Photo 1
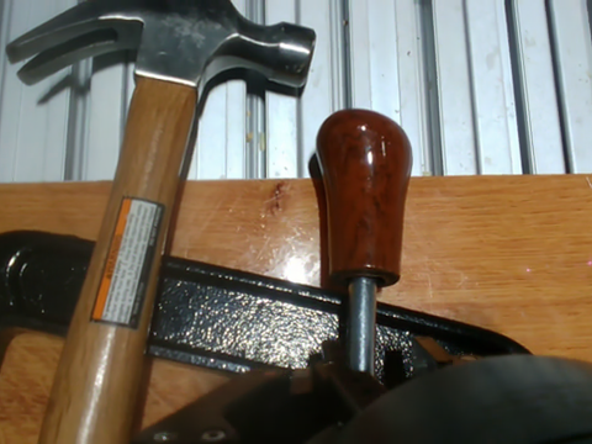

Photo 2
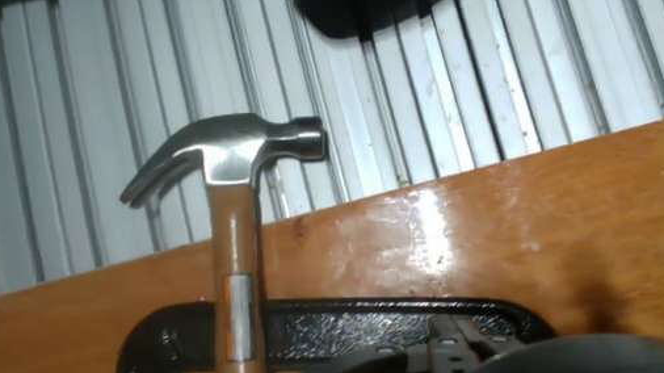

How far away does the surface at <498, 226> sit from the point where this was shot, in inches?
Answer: 15.5
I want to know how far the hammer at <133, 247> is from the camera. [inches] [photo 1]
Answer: 9.0
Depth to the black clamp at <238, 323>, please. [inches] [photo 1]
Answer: 9.8
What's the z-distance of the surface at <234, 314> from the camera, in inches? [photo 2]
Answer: 14.6
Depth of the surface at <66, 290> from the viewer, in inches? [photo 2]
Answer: 16.9
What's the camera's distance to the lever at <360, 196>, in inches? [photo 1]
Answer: 9.3
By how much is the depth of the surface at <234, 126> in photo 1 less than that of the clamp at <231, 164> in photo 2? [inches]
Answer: 4.2
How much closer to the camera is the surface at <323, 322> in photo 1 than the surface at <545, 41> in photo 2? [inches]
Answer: 6.3
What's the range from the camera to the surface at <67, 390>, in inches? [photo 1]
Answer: 8.3
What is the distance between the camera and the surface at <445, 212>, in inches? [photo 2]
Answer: 15.8
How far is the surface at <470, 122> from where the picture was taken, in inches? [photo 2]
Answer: 16.2
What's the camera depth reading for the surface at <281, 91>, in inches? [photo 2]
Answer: 17.0
